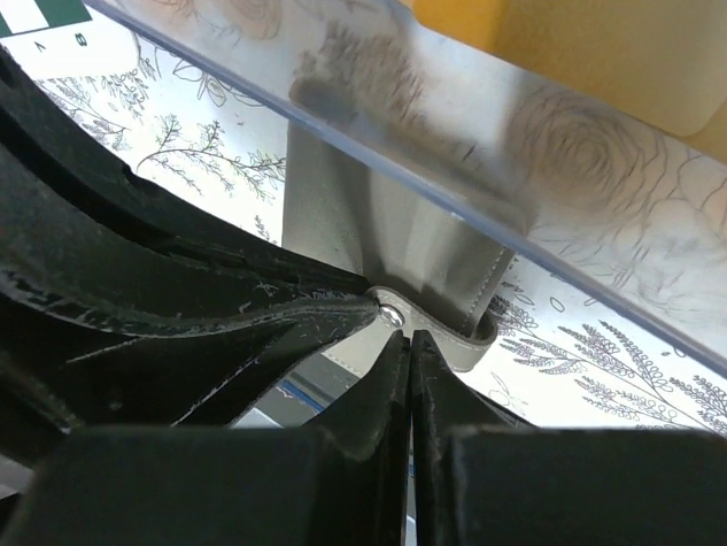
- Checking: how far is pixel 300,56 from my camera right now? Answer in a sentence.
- In this image, the depth of pixel 300,56 is roughly 0.148m.
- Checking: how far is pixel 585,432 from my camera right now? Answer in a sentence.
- In this image, the depth of pixel 585,432 is roughly 0.032m.
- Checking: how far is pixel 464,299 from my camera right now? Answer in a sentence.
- In this image, the depth of pixel 464,299 is roughly 0.149m.
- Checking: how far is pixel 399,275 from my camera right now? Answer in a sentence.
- In this image, the depth of pixel 399,275 is roughly 0.158m.
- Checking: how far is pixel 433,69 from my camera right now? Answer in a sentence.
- In this image, the depth of pixel 433,69 is roughly 0.123m.
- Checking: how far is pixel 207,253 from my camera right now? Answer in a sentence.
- In this image, the depth of pixel 207,253 is roughly 0.112m.
